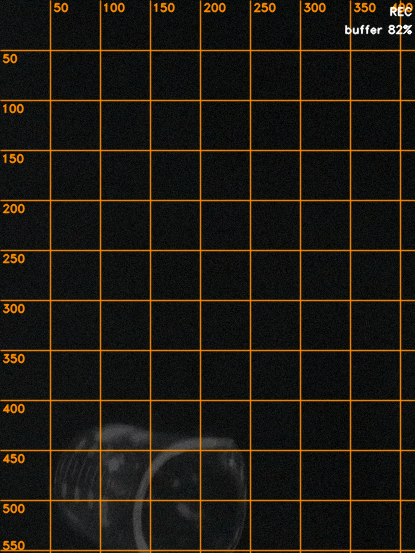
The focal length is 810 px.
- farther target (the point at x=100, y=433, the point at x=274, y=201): The point at x=274, y=201
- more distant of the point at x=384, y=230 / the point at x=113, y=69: The point at x=384, y=230
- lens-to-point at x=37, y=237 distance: 380 mm
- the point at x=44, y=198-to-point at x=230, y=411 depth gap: 58 mm
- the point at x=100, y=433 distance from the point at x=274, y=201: 169 mm
